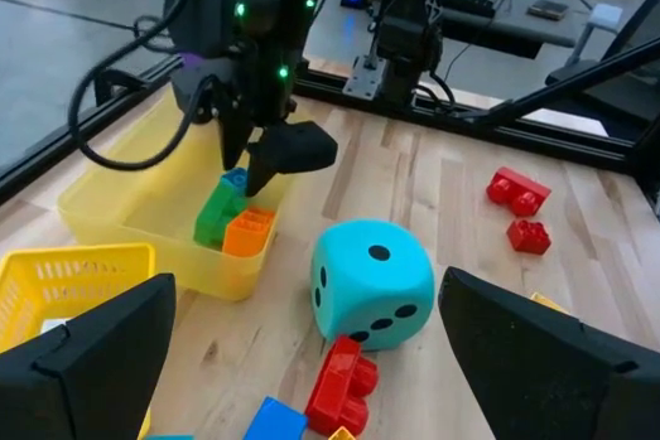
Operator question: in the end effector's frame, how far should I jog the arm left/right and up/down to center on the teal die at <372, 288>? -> 6.2 centimetres to the right / 9.1 centimetres down
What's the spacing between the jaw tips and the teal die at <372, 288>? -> roughly 19.4 centimetres
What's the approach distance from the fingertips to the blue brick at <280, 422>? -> roughly 10.5 centimetres
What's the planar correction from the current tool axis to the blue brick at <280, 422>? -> 0.4 centimetres to the left / 15.9 centimetres down
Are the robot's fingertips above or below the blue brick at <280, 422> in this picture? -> above
